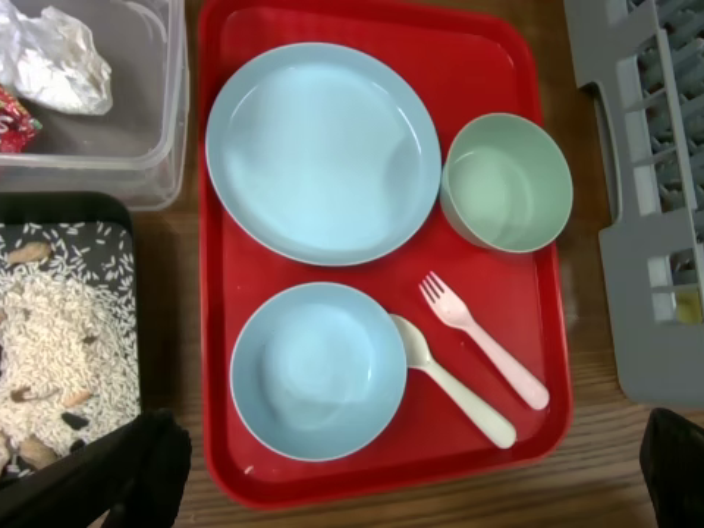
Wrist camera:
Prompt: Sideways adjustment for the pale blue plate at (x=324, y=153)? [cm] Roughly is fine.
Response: left by 8 cm

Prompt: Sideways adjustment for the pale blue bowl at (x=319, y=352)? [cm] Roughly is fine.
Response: left by 7 cm

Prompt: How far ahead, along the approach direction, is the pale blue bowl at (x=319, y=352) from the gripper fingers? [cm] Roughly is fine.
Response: 23 cm

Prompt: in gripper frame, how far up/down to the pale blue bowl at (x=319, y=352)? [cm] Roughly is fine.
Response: down by 15 cm

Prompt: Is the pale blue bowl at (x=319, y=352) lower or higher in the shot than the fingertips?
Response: higher

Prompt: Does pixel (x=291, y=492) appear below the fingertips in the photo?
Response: yes

